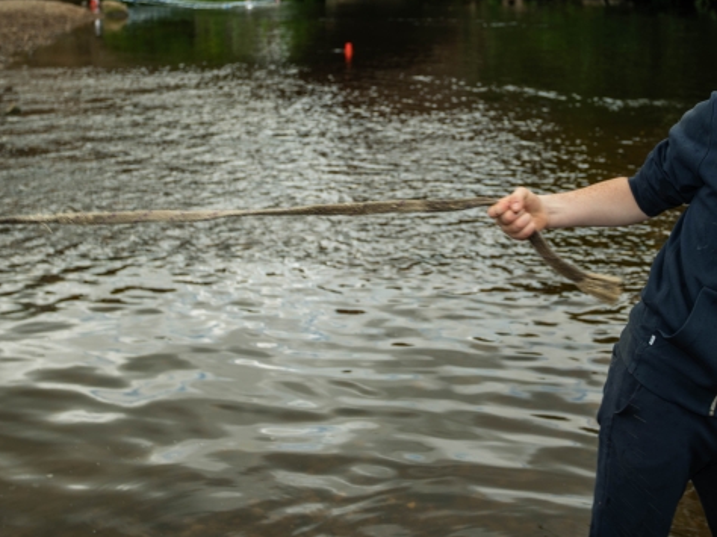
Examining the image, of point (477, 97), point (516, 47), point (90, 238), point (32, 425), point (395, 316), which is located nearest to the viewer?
point (32, 425)

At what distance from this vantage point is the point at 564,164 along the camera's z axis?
9277mm

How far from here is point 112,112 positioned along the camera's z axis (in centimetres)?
1228

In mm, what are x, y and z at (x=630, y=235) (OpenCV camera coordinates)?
(1973, -247, 7203)

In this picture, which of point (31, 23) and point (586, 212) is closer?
point (586, 212)

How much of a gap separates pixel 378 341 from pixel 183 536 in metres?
1.89

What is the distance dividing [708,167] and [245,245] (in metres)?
5.02

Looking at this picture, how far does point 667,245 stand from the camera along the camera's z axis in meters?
2.45

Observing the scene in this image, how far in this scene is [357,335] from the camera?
5.38 meters

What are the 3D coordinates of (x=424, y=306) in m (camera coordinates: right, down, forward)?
(0.38, 0.21, 5.79)

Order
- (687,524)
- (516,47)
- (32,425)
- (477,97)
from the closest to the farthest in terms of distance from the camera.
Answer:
(687,524), (32,425), (477,97), (516,47)

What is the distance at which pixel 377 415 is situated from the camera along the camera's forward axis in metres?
4.45

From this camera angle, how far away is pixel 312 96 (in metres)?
14.0

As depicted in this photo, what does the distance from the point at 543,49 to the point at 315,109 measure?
846 centimetres

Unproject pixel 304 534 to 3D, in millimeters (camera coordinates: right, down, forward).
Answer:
(-181, 908, 3616)

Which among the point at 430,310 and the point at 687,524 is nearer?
the point at 687,524

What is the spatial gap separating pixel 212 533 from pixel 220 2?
38.3 metres

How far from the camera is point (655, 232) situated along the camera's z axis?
284 inches

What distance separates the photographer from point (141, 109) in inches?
496

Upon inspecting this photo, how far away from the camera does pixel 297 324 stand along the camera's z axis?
5.56 m

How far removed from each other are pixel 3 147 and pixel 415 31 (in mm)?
16551

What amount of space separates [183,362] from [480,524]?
6.49ft
